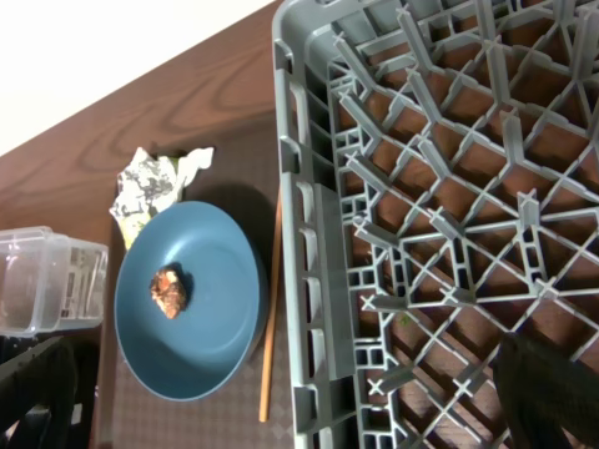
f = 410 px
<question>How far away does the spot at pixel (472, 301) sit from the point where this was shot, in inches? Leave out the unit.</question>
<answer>12</answer>
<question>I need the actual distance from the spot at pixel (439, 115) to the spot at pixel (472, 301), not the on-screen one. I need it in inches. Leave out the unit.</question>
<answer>6</answer>
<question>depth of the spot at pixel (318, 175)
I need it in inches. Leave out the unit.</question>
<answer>14</answer>
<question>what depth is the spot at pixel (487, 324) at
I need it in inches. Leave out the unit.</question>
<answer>12</answer>
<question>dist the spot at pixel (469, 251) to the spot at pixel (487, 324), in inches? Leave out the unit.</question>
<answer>2</answer>
